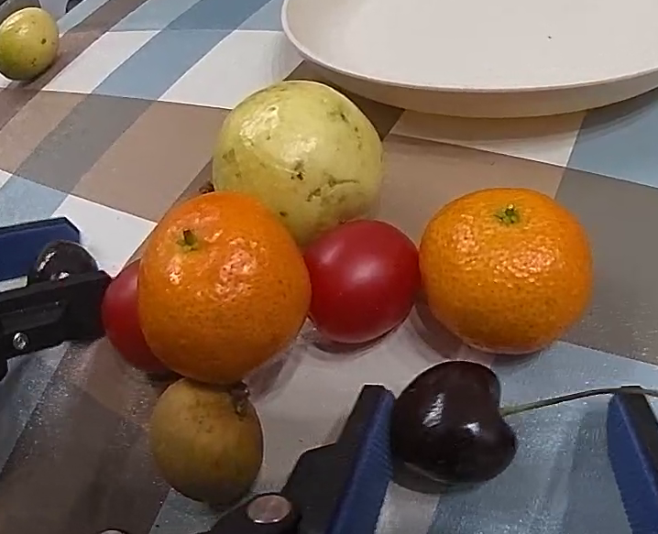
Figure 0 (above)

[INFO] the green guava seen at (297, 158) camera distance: 6 inches
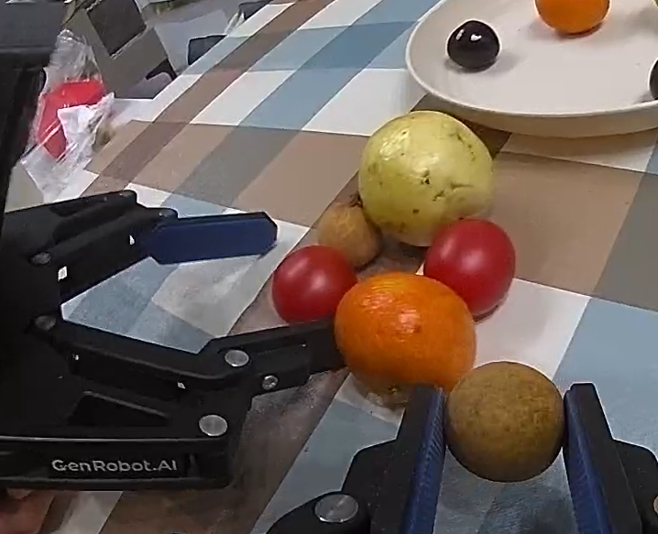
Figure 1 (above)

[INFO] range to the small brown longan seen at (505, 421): 4 inches
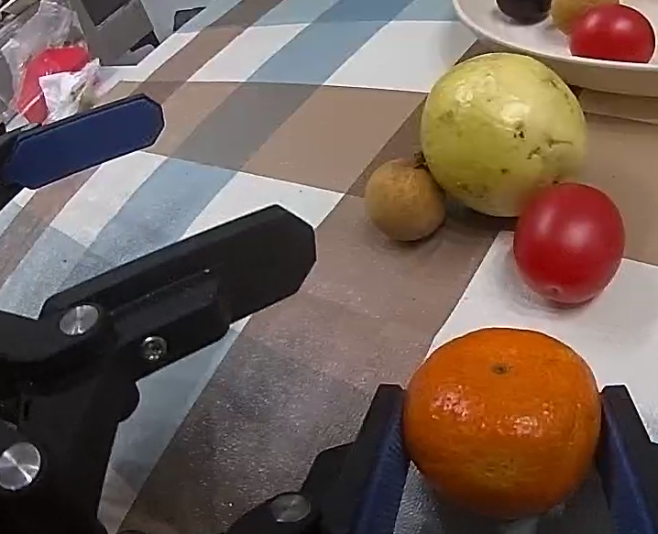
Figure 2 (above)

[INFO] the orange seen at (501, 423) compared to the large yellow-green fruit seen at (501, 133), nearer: the orange
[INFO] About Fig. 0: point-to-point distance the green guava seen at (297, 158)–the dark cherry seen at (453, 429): 3 inches
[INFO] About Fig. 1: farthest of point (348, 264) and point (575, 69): point (575, 69)
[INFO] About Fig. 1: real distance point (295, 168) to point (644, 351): 9 inches
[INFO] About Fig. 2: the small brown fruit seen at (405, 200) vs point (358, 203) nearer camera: the small brown fruit seen at (405, 200)
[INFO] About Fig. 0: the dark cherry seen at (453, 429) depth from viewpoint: 5 inches
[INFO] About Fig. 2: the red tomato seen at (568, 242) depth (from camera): 6 inches
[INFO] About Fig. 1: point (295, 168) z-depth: 13 inches
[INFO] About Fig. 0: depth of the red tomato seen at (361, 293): 6 inches
